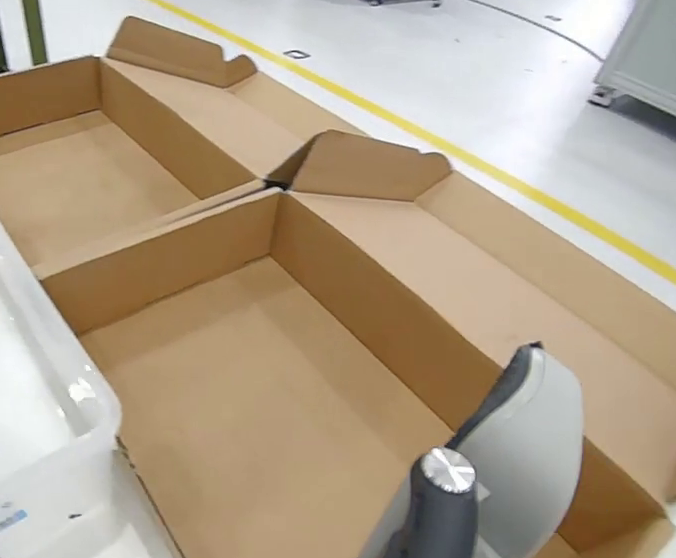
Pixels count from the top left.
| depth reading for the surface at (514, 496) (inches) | 3.6 |
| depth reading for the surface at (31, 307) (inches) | 9.3 |
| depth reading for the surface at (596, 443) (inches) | 11.4 |
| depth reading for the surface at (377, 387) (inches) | 14.2 |
